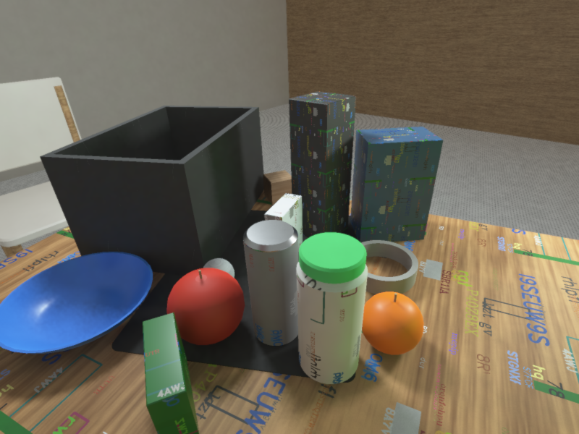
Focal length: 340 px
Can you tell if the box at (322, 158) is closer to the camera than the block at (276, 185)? Yes.
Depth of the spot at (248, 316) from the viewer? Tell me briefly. It's 41.2 cm away.
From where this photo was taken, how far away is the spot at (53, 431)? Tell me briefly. The spot at (53, 431) sits about 30.2 cm away.
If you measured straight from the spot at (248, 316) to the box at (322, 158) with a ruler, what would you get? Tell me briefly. approx 23.0 cm
